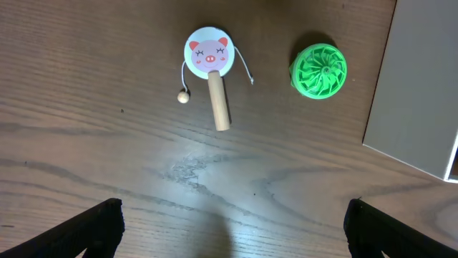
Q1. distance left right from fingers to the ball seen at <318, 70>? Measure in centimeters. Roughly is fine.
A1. Should be 8 cm to the right.

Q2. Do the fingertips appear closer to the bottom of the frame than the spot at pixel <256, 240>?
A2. No.

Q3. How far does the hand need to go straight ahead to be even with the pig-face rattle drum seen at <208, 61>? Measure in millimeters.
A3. Something like 164 mm.

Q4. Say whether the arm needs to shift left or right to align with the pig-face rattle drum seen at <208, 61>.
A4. Pretty sure it's left.

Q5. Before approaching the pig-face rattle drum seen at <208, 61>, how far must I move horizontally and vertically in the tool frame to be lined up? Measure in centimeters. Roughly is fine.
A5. It's 2 cm to the left and 3 cm up.

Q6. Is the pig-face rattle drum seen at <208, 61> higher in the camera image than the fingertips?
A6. Yes.

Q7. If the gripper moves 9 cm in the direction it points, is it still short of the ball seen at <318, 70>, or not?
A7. Yes

